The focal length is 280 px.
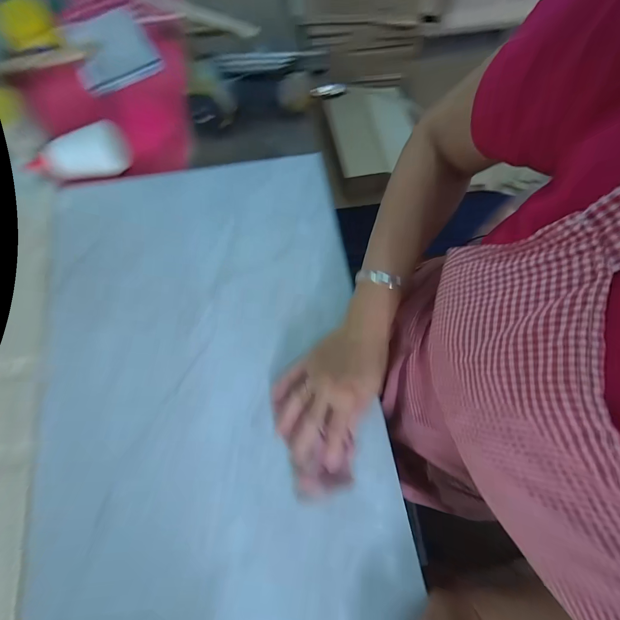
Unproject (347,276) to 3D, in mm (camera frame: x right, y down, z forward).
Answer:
(56, -50, 423)

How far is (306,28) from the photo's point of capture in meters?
0.683

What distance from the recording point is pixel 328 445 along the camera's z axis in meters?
0.321

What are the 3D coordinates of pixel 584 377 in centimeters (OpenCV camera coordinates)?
(12.4, 3.1, 12.7)

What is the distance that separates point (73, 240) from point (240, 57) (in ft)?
1.380

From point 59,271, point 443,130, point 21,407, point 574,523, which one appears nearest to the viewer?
point 574,523

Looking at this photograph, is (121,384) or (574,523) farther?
(121,384)

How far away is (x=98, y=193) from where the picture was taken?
0.383 m

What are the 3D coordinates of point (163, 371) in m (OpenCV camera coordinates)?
(-0.199, 0.084, 0.385)

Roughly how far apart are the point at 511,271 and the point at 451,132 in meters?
0.173

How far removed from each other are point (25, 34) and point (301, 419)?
82.7cm

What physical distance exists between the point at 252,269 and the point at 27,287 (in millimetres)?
285

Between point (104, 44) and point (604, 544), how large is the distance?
0.914m

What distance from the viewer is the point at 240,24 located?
551 mm

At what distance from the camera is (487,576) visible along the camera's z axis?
519mm

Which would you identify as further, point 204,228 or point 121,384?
point 204,228

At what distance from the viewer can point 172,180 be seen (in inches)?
16.36

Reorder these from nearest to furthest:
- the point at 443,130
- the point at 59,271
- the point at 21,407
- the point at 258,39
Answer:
the point at 443,130, the point at 21,407, the point at 59,271, the point at 258,39

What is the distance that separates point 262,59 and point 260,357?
51.1 centimetres

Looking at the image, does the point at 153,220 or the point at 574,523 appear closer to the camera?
the point at 574,523

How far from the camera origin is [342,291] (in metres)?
0.428

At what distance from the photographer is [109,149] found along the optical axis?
440 mm

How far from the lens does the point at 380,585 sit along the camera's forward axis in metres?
0.300
